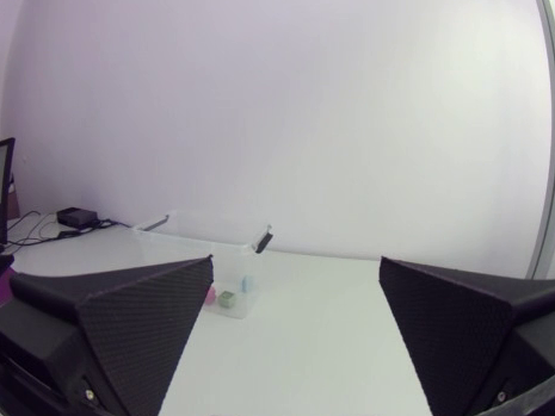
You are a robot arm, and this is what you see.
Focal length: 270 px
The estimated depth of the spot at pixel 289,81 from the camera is 73.8 cm.
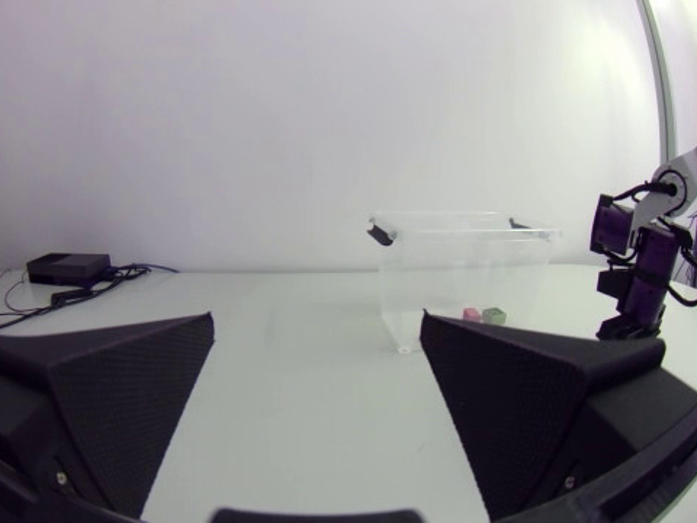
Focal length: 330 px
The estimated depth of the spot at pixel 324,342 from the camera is 48.7 cm.
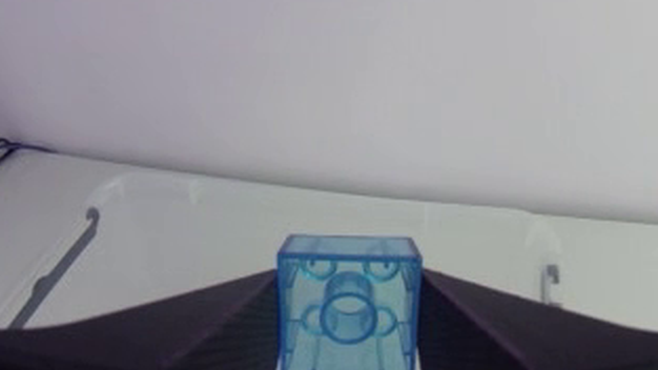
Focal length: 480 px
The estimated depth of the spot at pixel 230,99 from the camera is 53.2 cm.
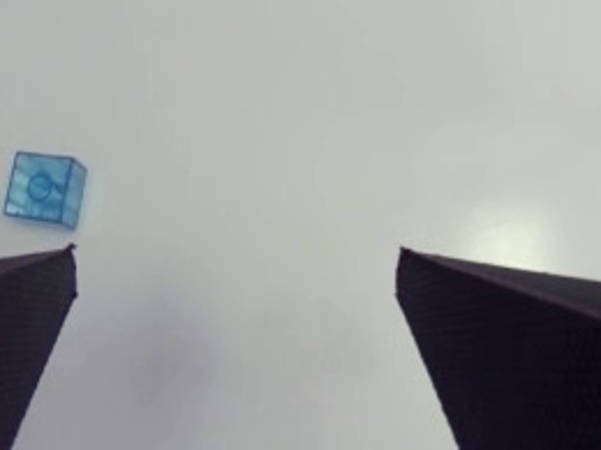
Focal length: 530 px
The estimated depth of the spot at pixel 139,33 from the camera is 25.8 cm.
